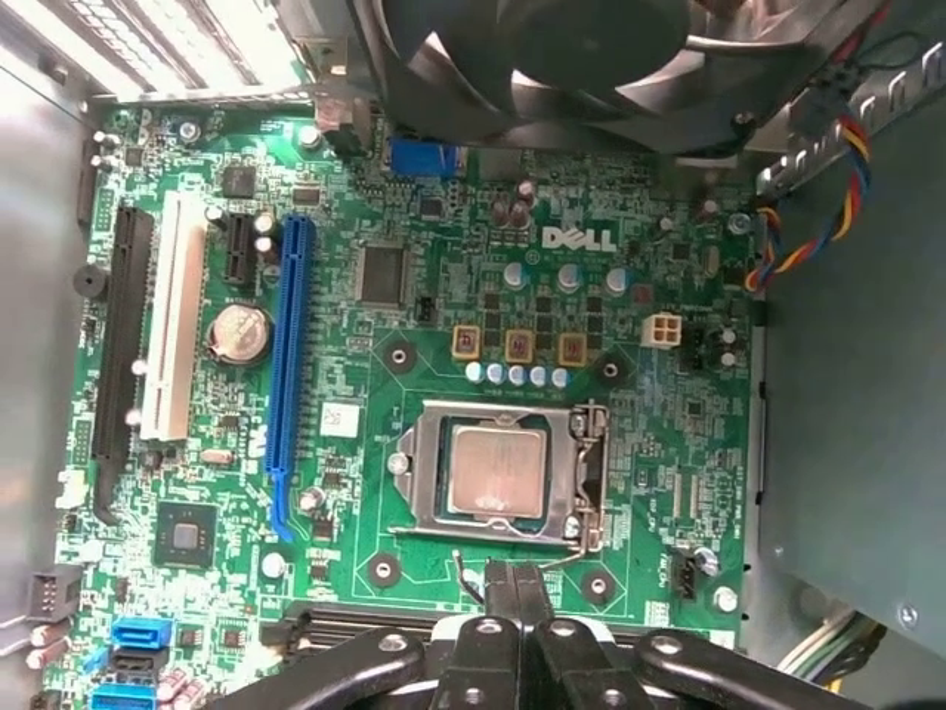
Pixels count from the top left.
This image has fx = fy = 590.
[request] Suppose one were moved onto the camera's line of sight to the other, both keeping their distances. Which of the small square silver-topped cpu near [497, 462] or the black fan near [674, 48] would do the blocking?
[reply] the black fan
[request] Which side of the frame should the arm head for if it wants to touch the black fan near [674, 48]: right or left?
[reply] right
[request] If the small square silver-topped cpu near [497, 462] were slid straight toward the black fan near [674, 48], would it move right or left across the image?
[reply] right
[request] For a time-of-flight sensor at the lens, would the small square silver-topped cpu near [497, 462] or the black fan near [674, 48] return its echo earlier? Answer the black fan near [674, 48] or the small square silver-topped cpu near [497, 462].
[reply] the black fan
